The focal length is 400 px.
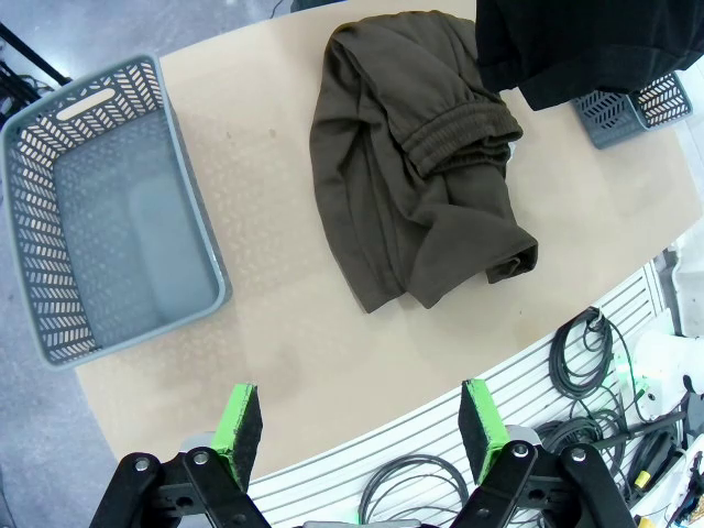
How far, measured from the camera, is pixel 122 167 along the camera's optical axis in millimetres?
457

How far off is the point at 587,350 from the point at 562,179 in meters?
0.36

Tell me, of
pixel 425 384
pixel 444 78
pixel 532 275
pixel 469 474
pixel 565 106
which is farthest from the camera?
pixel 469 474

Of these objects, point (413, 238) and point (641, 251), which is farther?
point (641, 251)

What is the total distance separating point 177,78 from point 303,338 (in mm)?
400

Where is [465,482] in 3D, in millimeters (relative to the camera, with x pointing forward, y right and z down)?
(636, 210, 398)

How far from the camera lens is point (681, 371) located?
585 mm

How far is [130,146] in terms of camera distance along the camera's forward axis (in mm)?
461

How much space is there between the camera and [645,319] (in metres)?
0.74

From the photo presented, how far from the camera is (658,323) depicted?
0.73m

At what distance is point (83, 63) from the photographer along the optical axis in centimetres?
128.5

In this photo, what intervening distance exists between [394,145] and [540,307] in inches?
12.35

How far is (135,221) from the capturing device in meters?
0.46

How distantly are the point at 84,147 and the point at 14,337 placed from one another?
4.240ft

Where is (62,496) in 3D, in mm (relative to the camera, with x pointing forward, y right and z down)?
(1131, -1206, 962)

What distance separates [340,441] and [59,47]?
1.97 meters

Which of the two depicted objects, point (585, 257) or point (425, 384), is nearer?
point (425, 384)

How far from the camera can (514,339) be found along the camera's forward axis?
1.727 ft

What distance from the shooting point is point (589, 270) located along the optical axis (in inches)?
21.93

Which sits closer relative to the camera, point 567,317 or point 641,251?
point 567,317

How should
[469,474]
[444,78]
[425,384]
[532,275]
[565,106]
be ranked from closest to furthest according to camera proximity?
[444,78] → [425,384] → [532,275] → [565,106] → [469,474]

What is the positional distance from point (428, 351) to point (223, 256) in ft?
0.94

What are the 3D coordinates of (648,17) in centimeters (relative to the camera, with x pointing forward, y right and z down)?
(16.8, 19.5, -16.3)
